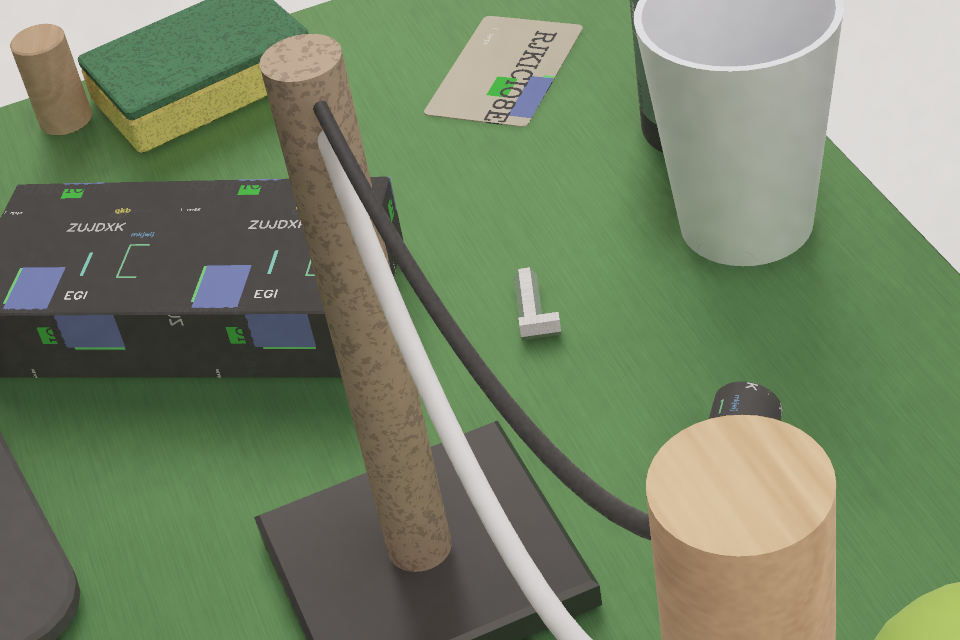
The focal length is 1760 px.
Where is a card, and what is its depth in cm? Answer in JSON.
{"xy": [504, 71], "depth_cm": 86.6}
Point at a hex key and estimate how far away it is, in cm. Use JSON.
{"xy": [532, 308], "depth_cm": 72.5}
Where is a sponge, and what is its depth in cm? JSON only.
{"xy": [185, 68], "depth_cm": 86.0}
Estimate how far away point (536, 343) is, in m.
0.722
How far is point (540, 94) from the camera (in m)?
0.848
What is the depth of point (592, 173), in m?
0.799
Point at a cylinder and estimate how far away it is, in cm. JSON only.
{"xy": [51, 79], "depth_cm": 85.6}
